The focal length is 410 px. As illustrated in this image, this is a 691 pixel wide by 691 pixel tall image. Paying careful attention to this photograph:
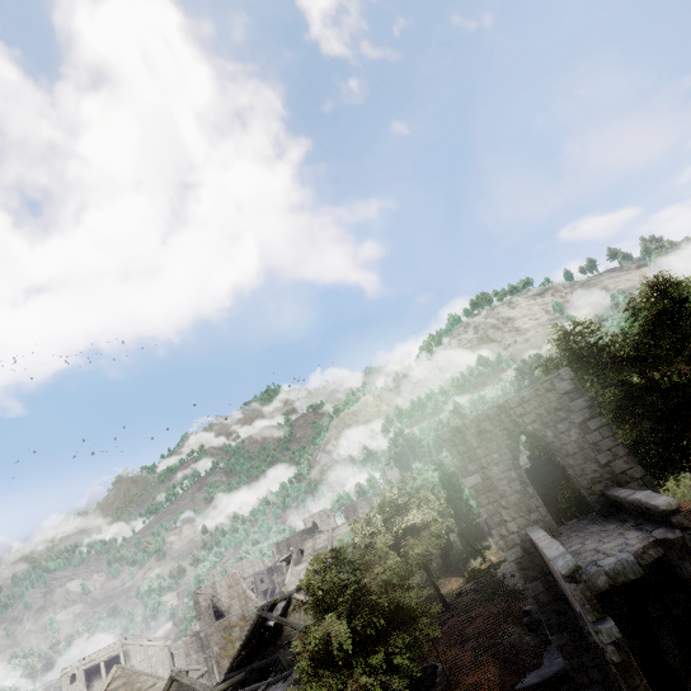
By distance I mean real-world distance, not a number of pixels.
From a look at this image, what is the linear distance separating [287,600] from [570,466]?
28.2 m

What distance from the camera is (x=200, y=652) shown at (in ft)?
166

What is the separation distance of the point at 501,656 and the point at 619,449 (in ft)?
35.7

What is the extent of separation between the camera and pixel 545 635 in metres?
19.7

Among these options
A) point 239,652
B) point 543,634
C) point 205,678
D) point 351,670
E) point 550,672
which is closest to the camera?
point 351,670

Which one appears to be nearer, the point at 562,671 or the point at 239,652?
the point at 562,671

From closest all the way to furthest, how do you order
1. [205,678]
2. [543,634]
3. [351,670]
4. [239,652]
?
[351,670]
[543,634]
[239,652]
[205,678]

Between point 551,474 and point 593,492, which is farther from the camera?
point 551,474

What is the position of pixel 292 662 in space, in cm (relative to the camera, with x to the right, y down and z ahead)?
(-336, 1966, 2536)

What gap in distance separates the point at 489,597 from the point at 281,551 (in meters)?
57.5

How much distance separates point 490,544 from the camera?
3839 centimetres

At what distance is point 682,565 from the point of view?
12495mm

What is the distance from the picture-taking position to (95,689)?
1997 inches

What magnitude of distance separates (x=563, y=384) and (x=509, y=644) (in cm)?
1271

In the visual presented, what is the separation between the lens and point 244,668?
29627 millimetres

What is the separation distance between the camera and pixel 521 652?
19.1m

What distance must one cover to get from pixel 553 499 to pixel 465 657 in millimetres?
8798

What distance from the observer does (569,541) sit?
1476 cm

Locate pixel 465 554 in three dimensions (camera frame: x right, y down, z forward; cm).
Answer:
(1146, 2036, 4064)

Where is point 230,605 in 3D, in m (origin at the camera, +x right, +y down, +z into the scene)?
(-14.45, 32.36, 50.26)

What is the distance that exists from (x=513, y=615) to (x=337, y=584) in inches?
472

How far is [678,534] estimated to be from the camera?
445 inches
